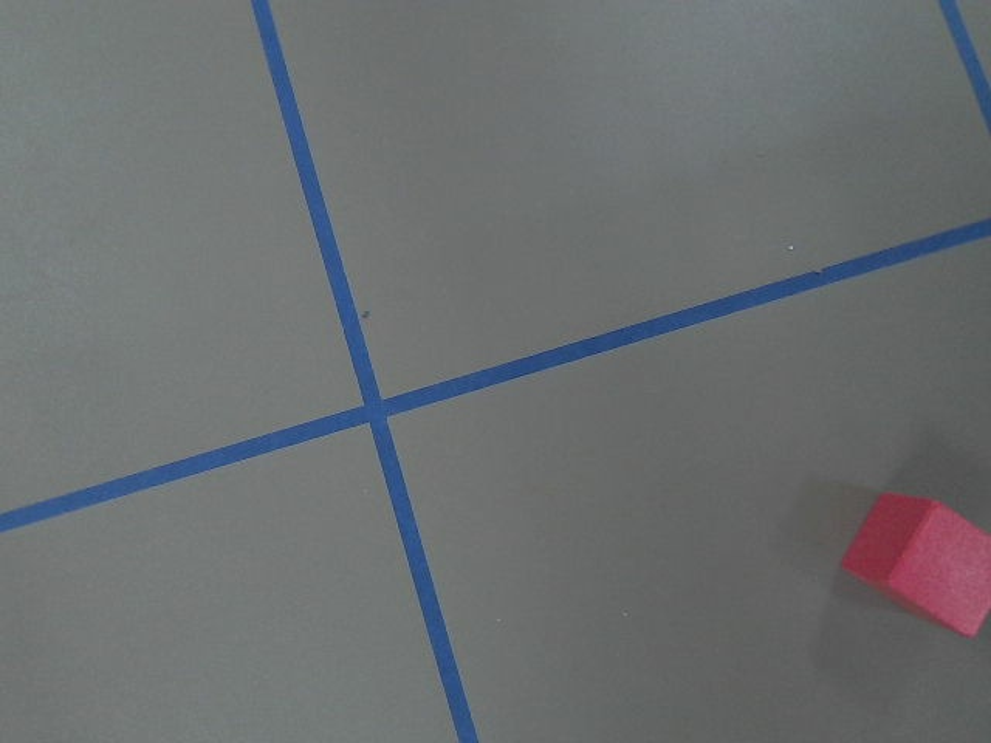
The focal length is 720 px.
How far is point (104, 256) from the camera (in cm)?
41.5
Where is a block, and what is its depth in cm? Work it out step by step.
Pixel: (917, 550)
Opposite edges: (903, 606), (956, 515)
Size in pixels = sqrt((956 - 903)^2 + (606 - 515)^2) = 105 px
True size ≈ 5.2 cm
Distance = focal length * true size / size in pixels = 720 * 5.2 / 105 = 35.7 cm
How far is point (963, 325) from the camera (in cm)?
41.4
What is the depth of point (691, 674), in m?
0.393
